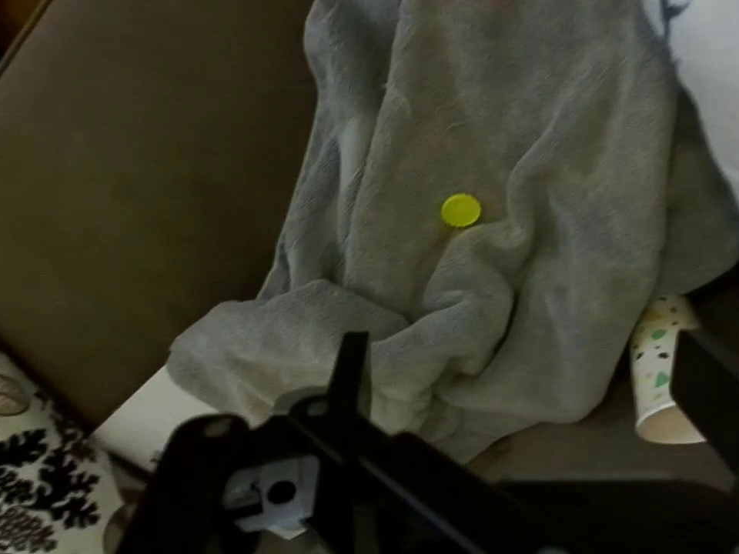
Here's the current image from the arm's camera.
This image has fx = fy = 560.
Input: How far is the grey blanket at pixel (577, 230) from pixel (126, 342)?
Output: 460 millimetres.
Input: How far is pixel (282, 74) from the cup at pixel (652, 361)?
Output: 378 millimetres.
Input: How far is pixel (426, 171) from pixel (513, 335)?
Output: 161 millimetres.
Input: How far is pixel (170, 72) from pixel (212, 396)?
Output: 279 millimetres.
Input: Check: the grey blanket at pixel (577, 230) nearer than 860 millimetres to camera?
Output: Yes.
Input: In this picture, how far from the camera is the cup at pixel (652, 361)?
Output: 442 millimetres.
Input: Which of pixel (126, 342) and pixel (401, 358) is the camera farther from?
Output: Pixel (126, 342).
